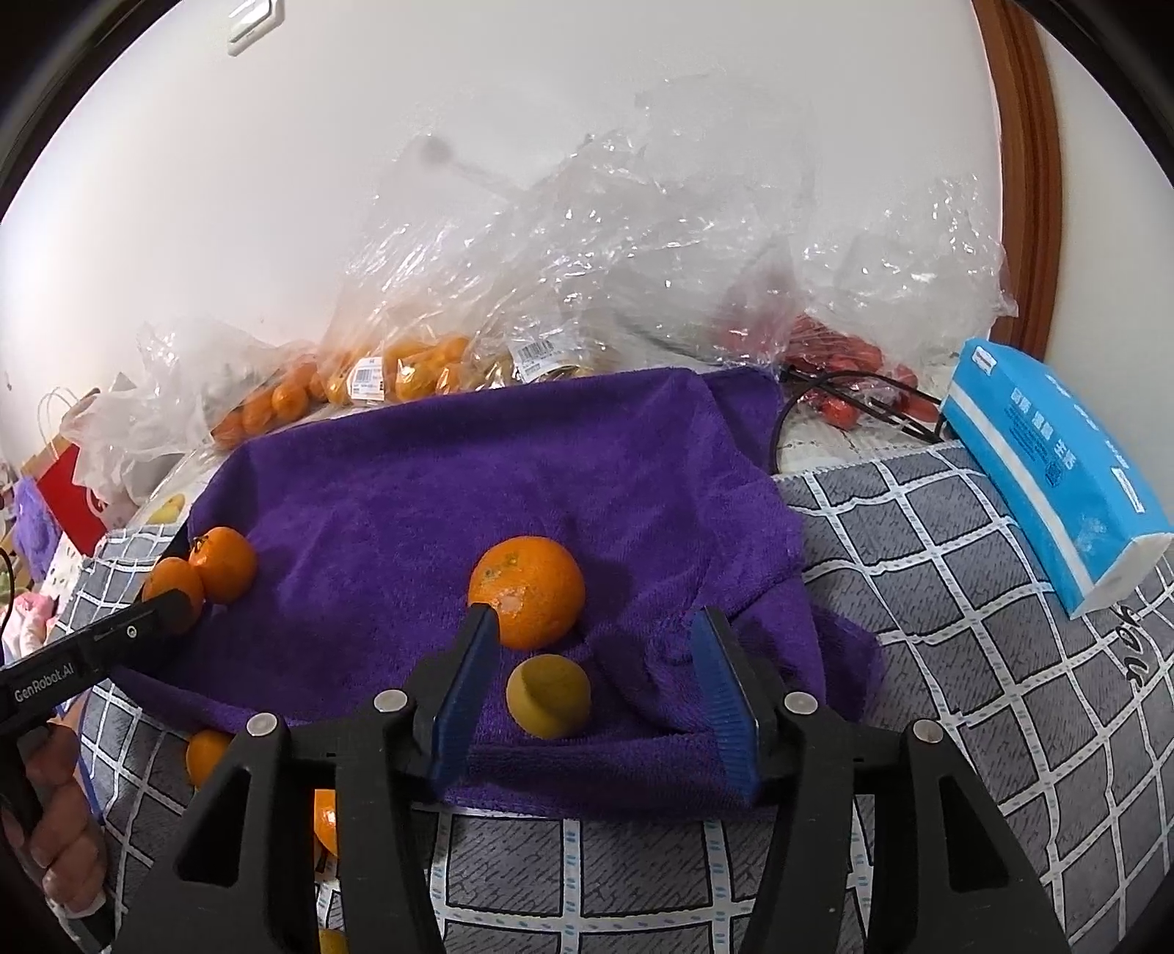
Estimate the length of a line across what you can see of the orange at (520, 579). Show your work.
Real size ≈ 4.0 cm
Edges: (494, 546), (564, 635)
Size in pixels = √((564 - 494)² + (635 - 546)²) = 113 px
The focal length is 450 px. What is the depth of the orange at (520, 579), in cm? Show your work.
Depth = focal length · real size / size in pixels = 450 · 4.0 / 113 = 15.9 cm
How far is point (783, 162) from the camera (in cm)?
16.7
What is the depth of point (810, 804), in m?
0.050
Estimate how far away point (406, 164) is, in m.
0.241
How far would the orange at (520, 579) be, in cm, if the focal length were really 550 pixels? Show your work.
Depth = focal length · real size / size in pixels = 550 · 4.0 / 113 = 19.5 cm
